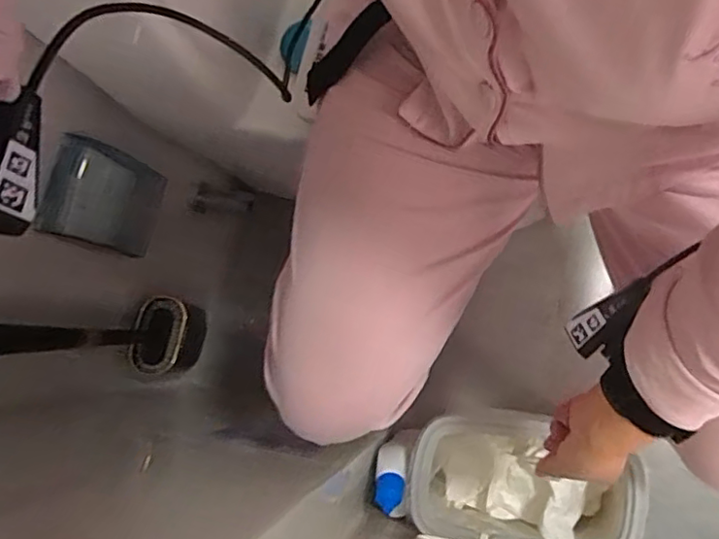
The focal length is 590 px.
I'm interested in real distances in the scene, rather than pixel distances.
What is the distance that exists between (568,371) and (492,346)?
0.12 meters

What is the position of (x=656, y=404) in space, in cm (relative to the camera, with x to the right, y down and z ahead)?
(19.0, 8.6, 35.8)

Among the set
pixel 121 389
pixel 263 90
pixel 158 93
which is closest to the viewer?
pixel 263 90

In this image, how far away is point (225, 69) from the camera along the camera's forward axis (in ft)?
1.91

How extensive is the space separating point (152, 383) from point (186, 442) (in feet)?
0.30

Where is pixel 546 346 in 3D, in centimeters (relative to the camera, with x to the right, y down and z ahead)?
(29.0, 11.6, 87.8)

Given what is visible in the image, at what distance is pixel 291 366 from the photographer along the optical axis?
0.44m

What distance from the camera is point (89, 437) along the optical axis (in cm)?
75.1

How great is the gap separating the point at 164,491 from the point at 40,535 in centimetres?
13.6

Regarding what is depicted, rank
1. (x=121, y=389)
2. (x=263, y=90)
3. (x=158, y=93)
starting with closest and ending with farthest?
(x=263, y=90) → (x=158, y=93) → (x=121, y=389)

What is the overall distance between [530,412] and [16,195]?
2.393 feet

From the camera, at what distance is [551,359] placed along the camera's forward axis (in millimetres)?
871

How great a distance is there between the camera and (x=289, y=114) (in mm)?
618

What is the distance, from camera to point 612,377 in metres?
0.41

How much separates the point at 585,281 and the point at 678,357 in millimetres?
601

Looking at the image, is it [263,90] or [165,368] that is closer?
[263,90]

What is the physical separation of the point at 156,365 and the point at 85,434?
0.10 metres

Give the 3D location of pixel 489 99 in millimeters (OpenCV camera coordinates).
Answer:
(75, -97, 325)

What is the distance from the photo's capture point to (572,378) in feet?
2.80

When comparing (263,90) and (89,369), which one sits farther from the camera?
(89,369)

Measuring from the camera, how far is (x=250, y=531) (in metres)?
0.85

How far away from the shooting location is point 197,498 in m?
0.82
